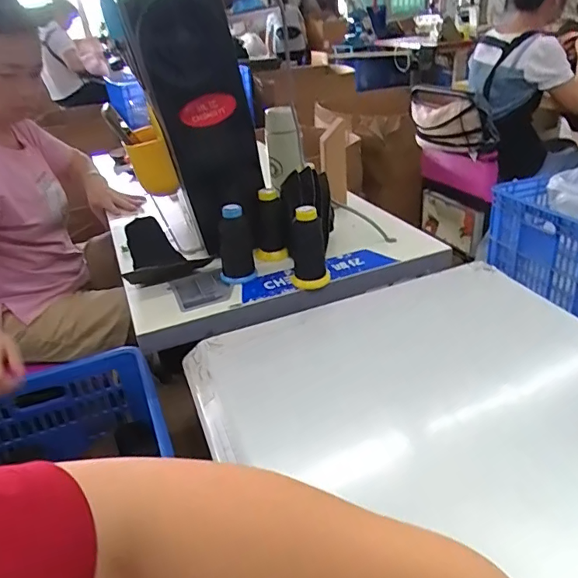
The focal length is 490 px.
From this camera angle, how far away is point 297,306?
28.23 inches

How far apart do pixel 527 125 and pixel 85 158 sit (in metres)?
1.373

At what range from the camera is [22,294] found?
1.011 metres

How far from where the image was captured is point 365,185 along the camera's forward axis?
6.780 ft

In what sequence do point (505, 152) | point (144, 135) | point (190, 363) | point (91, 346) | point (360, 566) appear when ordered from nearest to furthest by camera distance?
point (360, 566) < point (190, 363) < point (144, 135) < point (91, 346) < point (505, 152)

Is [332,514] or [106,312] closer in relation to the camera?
[332,514]

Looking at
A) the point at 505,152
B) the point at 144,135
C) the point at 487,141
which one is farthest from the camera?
the point at 505,152

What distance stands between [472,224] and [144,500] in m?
1.646

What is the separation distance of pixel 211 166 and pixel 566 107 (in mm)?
1297

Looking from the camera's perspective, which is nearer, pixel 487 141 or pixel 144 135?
pixel 144 135

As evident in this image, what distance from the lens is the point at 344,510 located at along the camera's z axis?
11.19 inches

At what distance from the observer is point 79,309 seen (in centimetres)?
106.0

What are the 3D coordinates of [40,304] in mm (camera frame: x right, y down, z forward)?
(-528, 32, 1031)

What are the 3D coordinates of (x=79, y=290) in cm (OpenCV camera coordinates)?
(-47.0, 0.4, 109.2)

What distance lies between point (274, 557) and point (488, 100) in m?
1.594

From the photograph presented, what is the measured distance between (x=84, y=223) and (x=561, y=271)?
126.3 centimetres

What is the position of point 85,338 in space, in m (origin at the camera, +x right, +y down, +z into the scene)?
(-0.433, 0.105, 1.037)

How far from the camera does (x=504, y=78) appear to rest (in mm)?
1518

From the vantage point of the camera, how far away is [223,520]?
269 mm

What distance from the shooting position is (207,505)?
272 millimetres

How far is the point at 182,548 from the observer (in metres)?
0.260

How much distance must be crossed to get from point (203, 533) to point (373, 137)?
1.941m

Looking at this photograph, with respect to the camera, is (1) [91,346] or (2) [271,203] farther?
(1) [91,346]
